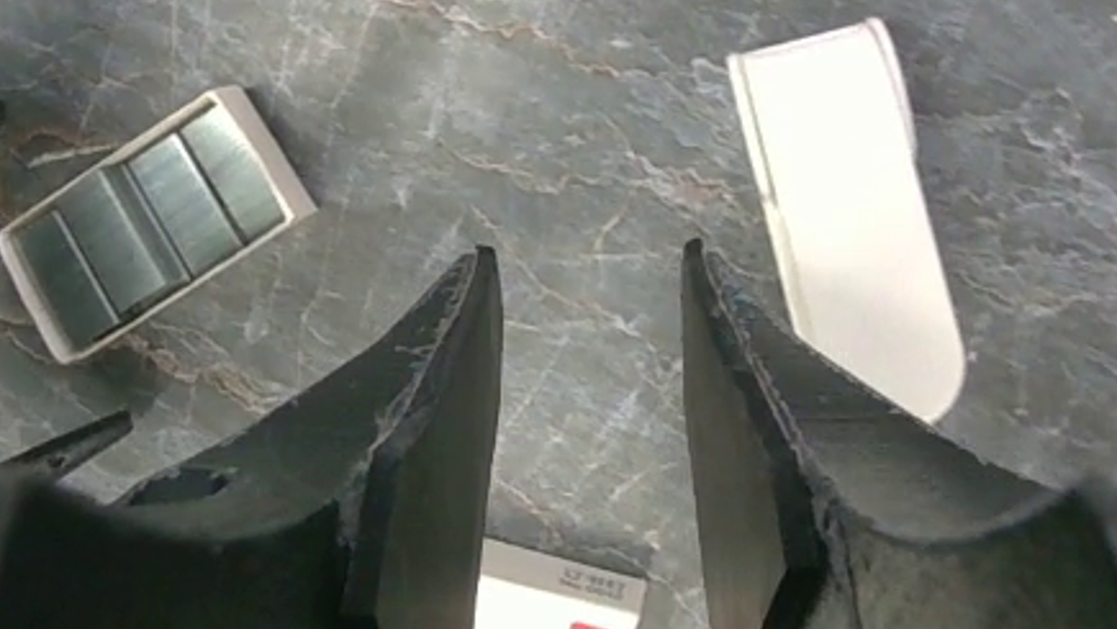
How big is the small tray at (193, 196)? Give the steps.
Actual span ≈ 6.1 cm
Opposite edges: (25, 303), (276, 142)
Span in the image = √((276 - 25)² + (303 - 142)²) = 298 px
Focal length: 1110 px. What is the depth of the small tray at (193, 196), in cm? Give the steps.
Distance = focal length × actual span / span in the image = 1110 × 6.1 / 298 = 22.7 cm
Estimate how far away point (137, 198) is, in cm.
22.3
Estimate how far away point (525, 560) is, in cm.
21.3
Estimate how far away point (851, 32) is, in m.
0.182
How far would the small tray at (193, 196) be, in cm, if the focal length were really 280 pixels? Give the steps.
Distance = focal length × actual span / span in the image = 280 × 6.1 / 298 = 5.7 cm
